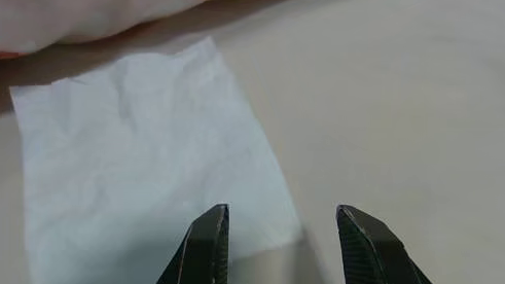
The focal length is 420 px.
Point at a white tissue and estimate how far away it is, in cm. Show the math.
Location: (138, 142)
Edge pixels: (25, 211), (262, 132)
Size in the image = √((262 − 25)² + (211 − 132)²) = 250 px
Real size ≈ 9.7 cm
Depth = focal length × real size / size in the image = 420 × 9.7 / 250 = 16.3 cm
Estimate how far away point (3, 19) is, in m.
0.143
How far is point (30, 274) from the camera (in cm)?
14.4
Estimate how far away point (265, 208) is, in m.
0.159
